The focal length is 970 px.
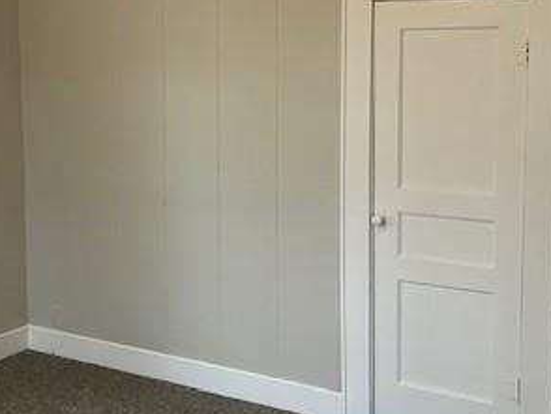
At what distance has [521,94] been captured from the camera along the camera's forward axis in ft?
11.9

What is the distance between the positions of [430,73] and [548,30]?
477mm

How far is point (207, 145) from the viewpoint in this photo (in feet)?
14.3

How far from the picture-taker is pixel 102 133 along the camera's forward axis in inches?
183

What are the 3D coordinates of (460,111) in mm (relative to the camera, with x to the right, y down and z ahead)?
(705, -369, 3775)

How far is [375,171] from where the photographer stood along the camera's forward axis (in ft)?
13.1

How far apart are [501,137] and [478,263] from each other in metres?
0.50

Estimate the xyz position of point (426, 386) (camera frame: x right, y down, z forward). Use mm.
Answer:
(609, 729, 4048)

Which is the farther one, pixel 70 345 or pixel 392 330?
pixel 70 345

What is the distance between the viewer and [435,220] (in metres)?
3.91

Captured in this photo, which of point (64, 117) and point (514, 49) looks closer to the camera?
point (514, 49)

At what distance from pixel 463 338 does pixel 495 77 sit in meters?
1.04

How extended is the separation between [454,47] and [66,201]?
2123mm

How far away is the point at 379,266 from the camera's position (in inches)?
159

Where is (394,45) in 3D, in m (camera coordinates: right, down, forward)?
(0.47, -0.64, 3.85)

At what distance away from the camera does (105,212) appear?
4713 millimetres

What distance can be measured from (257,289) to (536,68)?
156 cm

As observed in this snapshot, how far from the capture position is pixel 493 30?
3660 millimetres

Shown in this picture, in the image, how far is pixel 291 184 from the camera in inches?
165

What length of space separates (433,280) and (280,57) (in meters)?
1.12

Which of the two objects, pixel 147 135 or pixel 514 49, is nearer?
pixel 514 49
